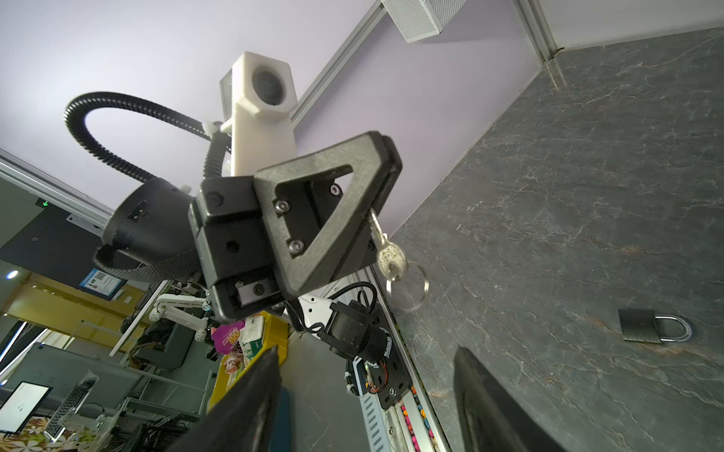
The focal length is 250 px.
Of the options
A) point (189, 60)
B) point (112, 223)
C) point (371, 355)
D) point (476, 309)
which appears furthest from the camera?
point (189, 60)

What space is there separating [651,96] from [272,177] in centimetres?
60.6

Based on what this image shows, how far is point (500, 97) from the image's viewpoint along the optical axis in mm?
713

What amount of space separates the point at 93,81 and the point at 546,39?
103.4 centimetres

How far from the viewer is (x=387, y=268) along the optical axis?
4.32 inches

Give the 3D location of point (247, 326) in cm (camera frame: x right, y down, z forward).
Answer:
(-35.1, 30.3, 75.4)

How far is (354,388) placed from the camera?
0.523 m

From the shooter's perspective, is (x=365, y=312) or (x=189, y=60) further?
(x=189, y=60)

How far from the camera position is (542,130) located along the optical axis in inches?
21.30

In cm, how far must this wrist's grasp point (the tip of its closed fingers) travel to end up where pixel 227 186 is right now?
10.3

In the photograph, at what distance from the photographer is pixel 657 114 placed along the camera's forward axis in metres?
0.391

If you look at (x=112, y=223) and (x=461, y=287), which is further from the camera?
(x=461, y=287)

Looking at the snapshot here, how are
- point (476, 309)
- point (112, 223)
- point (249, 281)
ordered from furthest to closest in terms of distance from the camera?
point (476, 309) → point (112, 223) → point (249, 281)

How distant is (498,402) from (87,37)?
0.777m

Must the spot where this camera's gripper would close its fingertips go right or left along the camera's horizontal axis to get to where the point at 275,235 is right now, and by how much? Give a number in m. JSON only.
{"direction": "left", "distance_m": 0.046}

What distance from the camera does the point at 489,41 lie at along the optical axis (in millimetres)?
652

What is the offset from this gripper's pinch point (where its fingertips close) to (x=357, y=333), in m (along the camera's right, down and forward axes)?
(-0.014, 0.135, 0.337)

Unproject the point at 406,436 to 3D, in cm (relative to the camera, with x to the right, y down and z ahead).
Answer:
(6.3, 32.4, 40.0)

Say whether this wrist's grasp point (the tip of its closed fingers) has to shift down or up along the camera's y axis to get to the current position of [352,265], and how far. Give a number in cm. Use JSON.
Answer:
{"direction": "up", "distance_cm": 2.5}

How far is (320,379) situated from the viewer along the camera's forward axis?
0.614 meters

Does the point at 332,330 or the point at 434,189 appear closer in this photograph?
the point at 332,330

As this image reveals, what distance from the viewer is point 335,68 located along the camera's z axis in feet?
1.871

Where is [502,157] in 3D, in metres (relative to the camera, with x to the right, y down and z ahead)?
(0.311, -0.128, 0.582)

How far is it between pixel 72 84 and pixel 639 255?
97.4 centimetres

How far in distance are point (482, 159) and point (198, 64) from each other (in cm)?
66.4

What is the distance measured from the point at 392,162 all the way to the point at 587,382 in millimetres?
364

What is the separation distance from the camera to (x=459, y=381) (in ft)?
0.243
